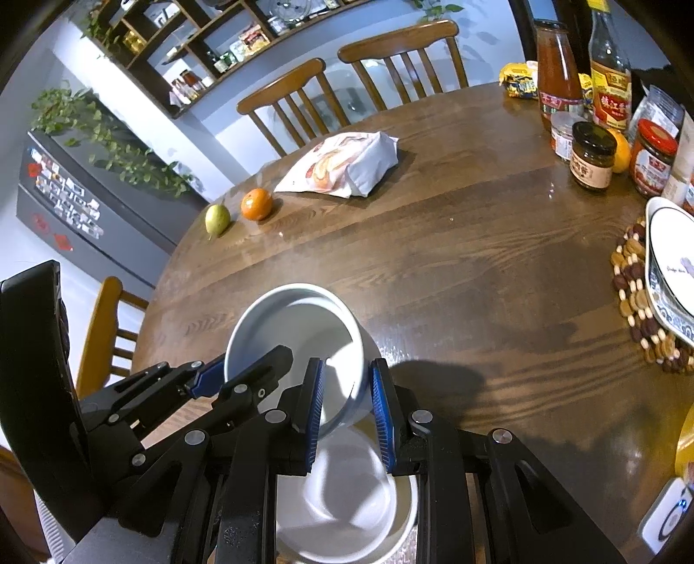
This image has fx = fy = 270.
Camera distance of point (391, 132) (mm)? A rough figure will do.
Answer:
418 mm
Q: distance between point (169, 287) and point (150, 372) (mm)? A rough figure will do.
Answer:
532 mm
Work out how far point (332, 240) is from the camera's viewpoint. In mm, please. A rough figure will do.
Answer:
346 mm
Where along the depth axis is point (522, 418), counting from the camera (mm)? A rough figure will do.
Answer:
158 mm
